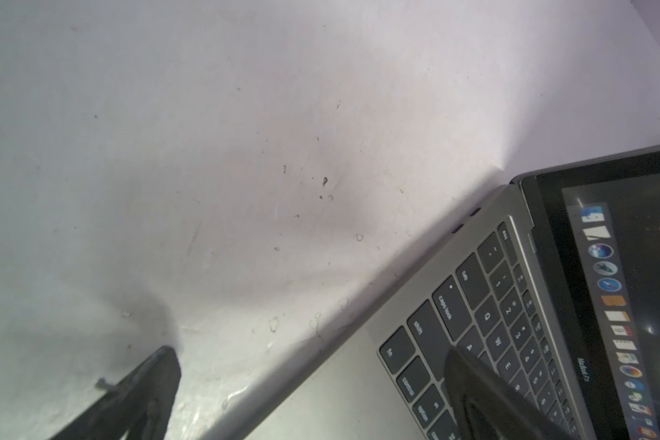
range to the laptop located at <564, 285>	7 inches
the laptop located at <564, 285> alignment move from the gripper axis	right by 6 inches / down by 1 inch
